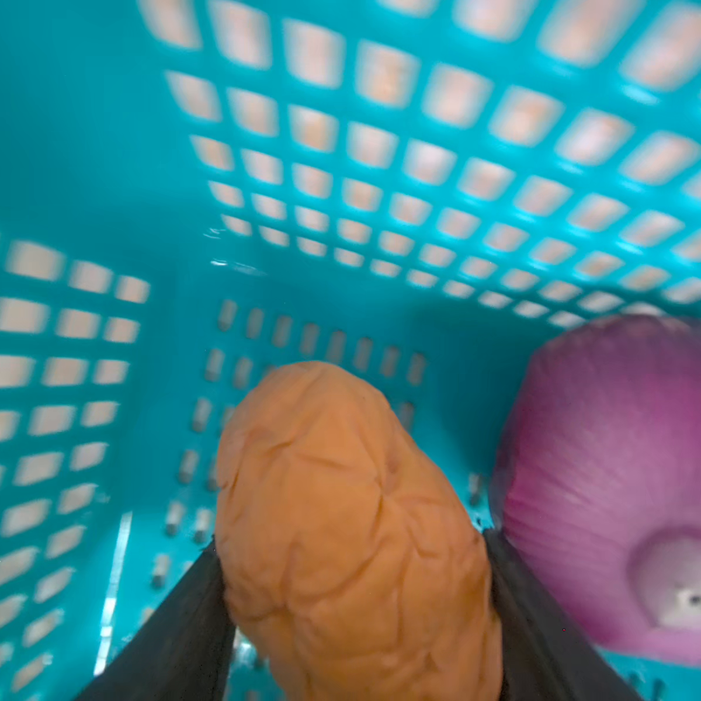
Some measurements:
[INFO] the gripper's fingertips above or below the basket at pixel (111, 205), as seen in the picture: below
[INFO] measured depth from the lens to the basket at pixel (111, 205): 3.5 in
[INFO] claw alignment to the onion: 2.6 in to the right, 1.2 in up
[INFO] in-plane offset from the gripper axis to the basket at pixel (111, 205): 2.1 in to the left, 2.8 in up
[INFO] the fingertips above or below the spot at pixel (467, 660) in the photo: above
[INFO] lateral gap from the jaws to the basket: 2.1 in to the left
